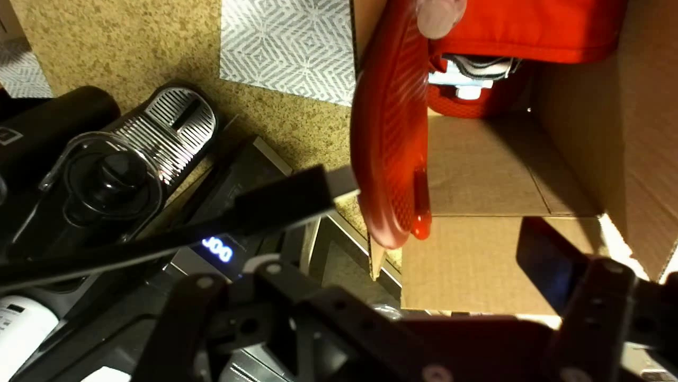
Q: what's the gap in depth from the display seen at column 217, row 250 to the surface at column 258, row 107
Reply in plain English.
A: Roughly 7.2 inches farther from the camera.
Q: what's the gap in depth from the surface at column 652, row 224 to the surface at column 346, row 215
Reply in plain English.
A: Roughly 15.0 inches farther from the camera.
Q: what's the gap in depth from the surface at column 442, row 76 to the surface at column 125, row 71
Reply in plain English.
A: Roughly 6.0 inches farther from the camera.
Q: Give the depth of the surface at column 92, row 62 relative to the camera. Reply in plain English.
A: About 22.0 inches.
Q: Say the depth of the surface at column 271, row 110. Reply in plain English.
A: Somewhere near 22.4 inches.
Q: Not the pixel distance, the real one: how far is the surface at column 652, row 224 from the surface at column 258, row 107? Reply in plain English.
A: Around 18.8 inches, point to point.
